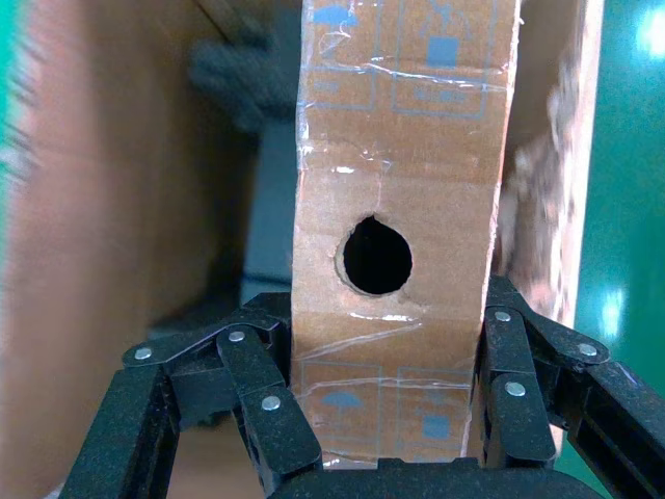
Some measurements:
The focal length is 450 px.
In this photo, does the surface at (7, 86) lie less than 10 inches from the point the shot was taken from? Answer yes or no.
No
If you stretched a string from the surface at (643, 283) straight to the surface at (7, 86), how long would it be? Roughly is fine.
~25 inches
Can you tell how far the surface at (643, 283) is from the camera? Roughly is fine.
16 inches, roughly.
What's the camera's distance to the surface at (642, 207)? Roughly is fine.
About 16 inches.
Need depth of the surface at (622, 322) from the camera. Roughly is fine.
Roughly 17 inches from the viewpoint.
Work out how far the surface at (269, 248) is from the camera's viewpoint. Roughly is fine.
Maybe 18 inches.
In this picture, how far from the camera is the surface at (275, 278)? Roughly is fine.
I'd estimate 18 inches.
